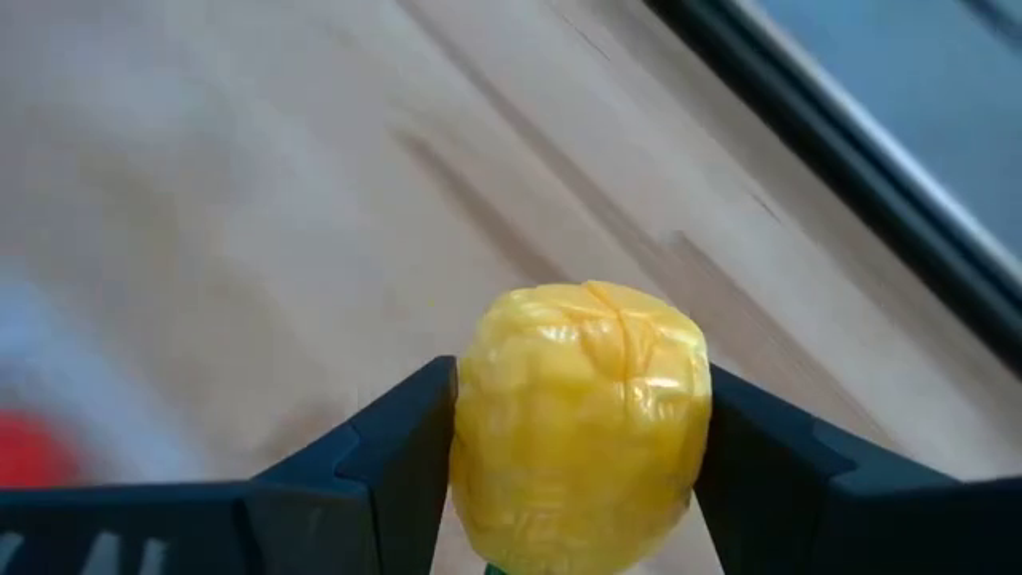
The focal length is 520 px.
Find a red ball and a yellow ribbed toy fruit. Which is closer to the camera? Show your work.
Red ball: pixel (37, 462), depth: about 20.1 cm
Yellow ribbed toy fruit: pixel (583, 406), depth: about 7.8 cm
Compare the depths: 7.8 < 20.1
Answer: yellow ribbed toy fruit
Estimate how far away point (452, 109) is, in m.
0.239
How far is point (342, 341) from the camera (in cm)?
21.8
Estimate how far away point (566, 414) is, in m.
0.078
